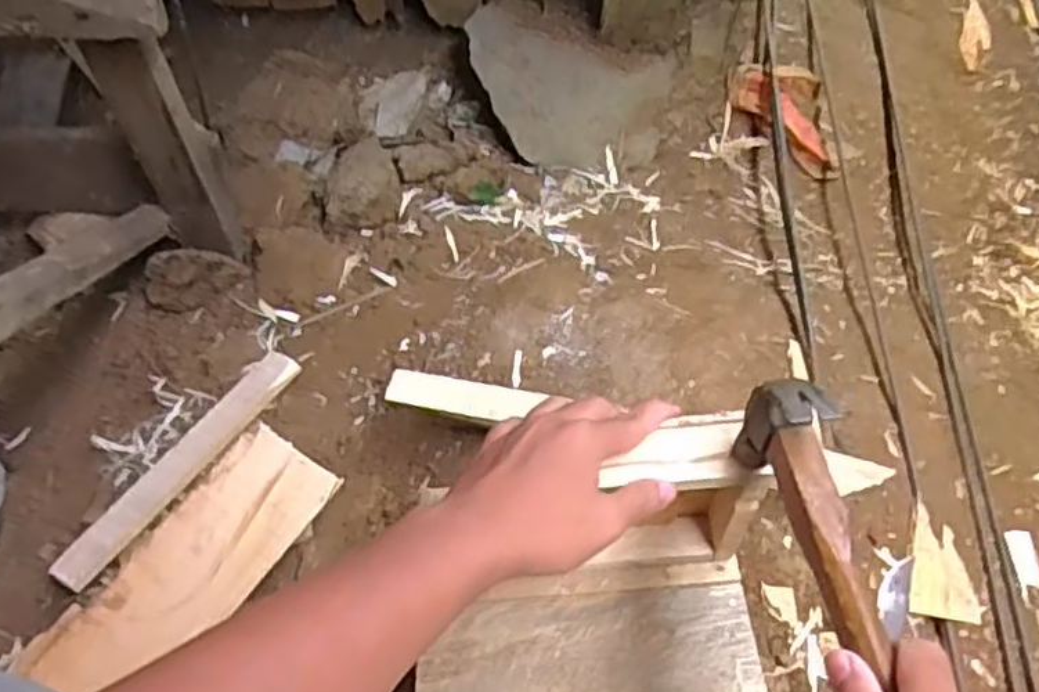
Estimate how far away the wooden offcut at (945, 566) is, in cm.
79.5
